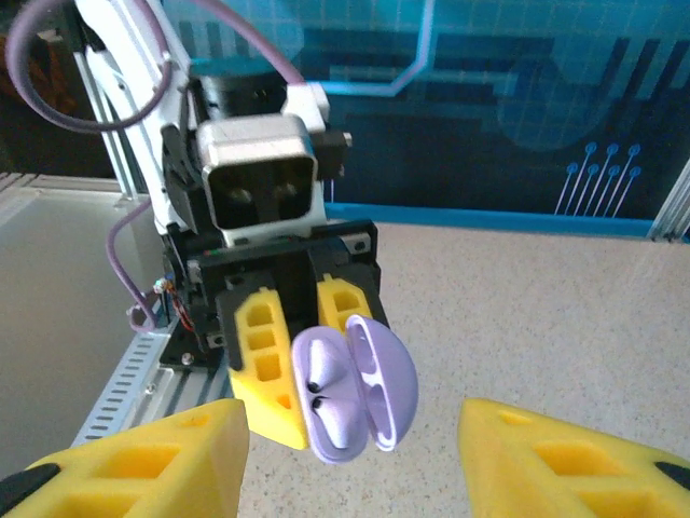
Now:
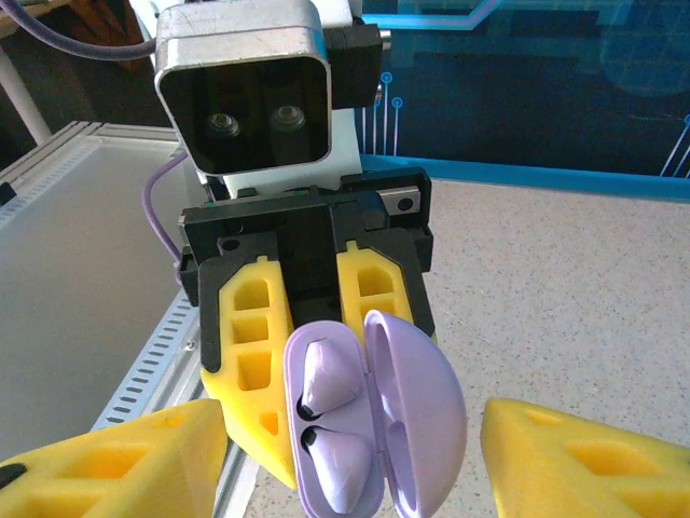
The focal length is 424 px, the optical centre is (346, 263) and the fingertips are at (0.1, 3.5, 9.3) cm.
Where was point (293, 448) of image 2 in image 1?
[305, 413]
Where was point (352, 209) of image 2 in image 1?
[324, 251]
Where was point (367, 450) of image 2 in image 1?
[355, 408]
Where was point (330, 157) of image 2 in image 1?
[308, 214]
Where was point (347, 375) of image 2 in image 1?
[338, 361]
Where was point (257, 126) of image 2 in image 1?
[264, 197]
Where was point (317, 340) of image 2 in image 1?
[316, 338]
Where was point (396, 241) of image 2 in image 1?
[358, 272]
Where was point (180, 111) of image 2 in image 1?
[215, 189]
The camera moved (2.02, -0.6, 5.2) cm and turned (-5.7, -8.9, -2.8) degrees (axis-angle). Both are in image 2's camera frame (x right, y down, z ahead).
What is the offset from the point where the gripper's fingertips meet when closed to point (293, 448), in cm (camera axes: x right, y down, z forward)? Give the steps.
Match in image 1: (305, 413)
Lens distortion: small
With the camera's turn undone = (305, 413) rotated by (5.7, 8.9, 2.8) degrees = (365, 366)
Parallax in y = 366 − 448 = -82 px
Pixels from centre = 366 − 263 = 103 px
Depth = (focal length × move down − pixels from centre × move ahead) ÷ parallax = (424 × (-0.6) − 103 × 5.2) ÷ (-82) = (-254.4 − 535.6) ÷ (-82) = -790 ÷ (-82) = 9.6 cm
Right of the camera = (x − centre x) × depth ÷ focal length = (293 − 346) × 9.6 ÷ 424 = -1.2 cm
Down from the camera = (y − centre y) × depth ÷ focal length = (448 − 263) × 9.6 ÷ 424 = 4.2 cm
Offset = (right, down, depth) − fingertips = (-1.2, 4.2, 9.6) − (0.1, 3.5, 9.3) = (-1.3, 0.7, 0.3) cm
Would the fingertips close on that exact spot? yes
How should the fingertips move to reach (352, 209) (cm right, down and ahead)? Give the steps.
Match in image 1: (324, 251)
Lens distortion: small
With the camera's turn undone = (324, 251) rotated by (5.7, 8.9, 2.8) degrees = (392, 209)
Parallax in x = 392 − 352 = 40 px
Pixels from centre = 392 − 346 = 46 px
Depth = (focal length × move right − pixels from centre × move ahead) ÷ parallax = (424 × 2.02 − 46 × 5.2) ÷ 40 = (856.48 − 239.2) ÷ 40 = 617.28 ÷ 40 = 15.4 cm
Right of the camera = (x − centre x) × depth ÷ focal length = (352 − 346) × 15.4 ÷ 424 = 0.2 cm
Down from the camera = (y − centre y) × depth ÷ focal length = (209 − 263) × 15.4 ÷ 424 = -2.0 cm
Offset = (right, down, depth) − fingertips = (0.2, -2.0, 15.4) − (0.1, 3.5, 9.3) = (0.1, -5.5, 6.1) cm
Would the fingertips close on that exact spot? no
